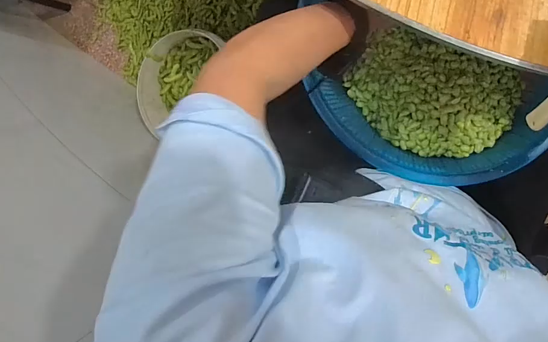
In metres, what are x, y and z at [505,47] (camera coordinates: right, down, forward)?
(0.213, -0.110, 0.280)

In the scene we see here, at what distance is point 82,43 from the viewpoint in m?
1.367

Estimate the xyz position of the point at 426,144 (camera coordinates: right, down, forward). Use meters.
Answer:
(0.216, -0.034, 0.494)

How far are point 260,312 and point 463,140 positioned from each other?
42.4cm

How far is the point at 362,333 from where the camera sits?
0.177 meters

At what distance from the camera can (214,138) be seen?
24.2cm

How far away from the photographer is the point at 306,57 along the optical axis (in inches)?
13.35

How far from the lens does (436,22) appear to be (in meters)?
0.297

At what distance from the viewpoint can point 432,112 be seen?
479 millimetres

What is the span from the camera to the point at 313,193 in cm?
41.0

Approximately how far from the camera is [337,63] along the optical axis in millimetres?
421

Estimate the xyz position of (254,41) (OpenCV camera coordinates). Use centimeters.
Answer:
(-2.0, -11.1, 31.1)

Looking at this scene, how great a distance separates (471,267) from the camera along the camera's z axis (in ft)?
0.746

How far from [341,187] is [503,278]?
0.735 ft
